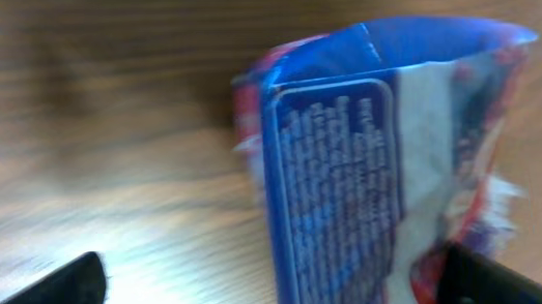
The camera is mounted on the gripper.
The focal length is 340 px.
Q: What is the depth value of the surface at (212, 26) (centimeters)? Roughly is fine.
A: 17 centimeters
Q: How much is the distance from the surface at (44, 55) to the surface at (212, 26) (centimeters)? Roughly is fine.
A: 8 centimeters
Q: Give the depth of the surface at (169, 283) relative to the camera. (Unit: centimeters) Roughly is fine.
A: 17 centimeters
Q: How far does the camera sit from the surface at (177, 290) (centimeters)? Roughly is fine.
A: 17 centimeters
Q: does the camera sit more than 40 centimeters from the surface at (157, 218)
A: Nope
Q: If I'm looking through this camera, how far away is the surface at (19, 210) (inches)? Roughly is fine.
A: 5 inches
